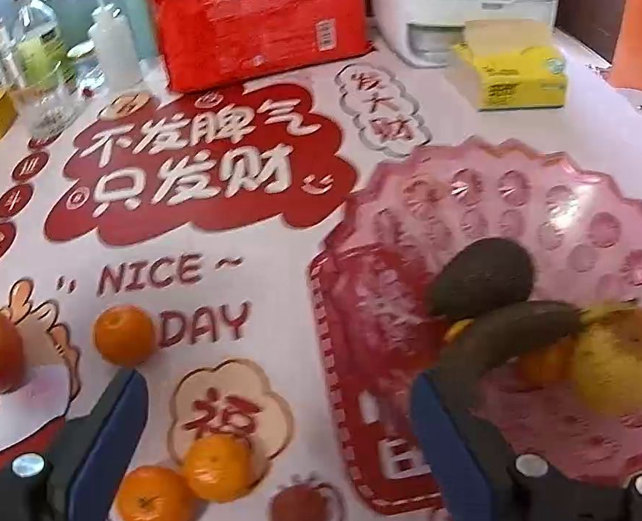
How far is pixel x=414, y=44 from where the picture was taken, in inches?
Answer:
21.2 in.
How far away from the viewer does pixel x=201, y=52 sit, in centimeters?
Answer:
50.2 cm.
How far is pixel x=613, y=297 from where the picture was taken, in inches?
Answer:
11.4 in.
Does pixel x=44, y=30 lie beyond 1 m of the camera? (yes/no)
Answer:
No.
